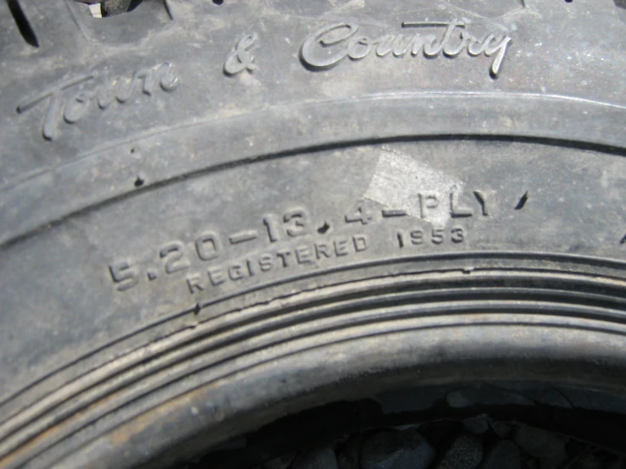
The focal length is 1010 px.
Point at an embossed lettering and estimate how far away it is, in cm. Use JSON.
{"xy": [400, 43], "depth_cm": 24.8}
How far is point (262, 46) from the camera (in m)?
0.24
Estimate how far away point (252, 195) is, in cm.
23.5
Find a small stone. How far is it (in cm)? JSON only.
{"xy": [541, 444], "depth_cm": 26.8}
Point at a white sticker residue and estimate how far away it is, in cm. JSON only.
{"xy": [413, 188], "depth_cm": 24.0}
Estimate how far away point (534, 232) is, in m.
0.24
